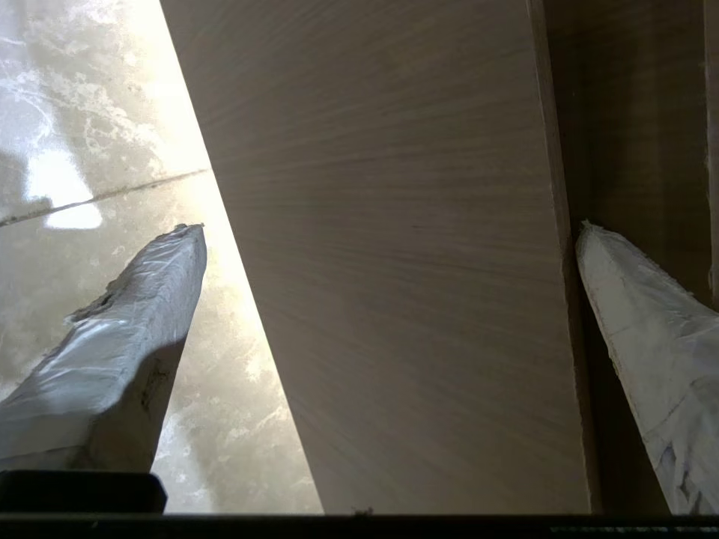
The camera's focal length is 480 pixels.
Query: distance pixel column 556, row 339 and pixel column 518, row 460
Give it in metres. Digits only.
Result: 0.06
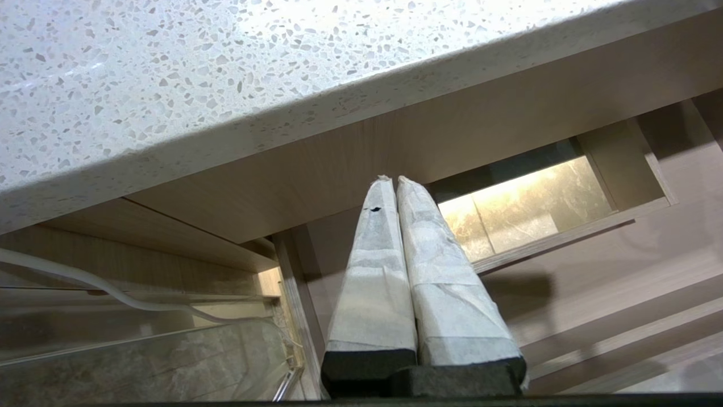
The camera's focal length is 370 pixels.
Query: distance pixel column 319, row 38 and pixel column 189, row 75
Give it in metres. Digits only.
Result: 0.06
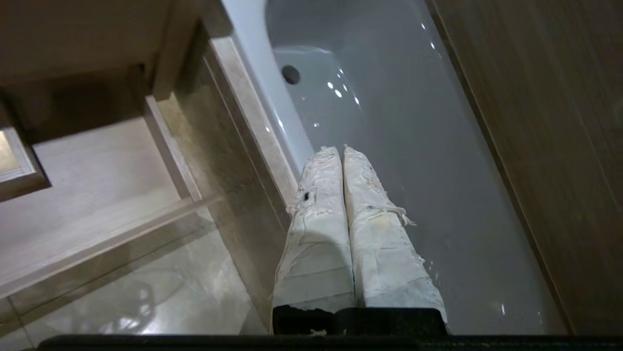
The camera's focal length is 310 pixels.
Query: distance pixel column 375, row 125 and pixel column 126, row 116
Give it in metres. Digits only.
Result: 0.82
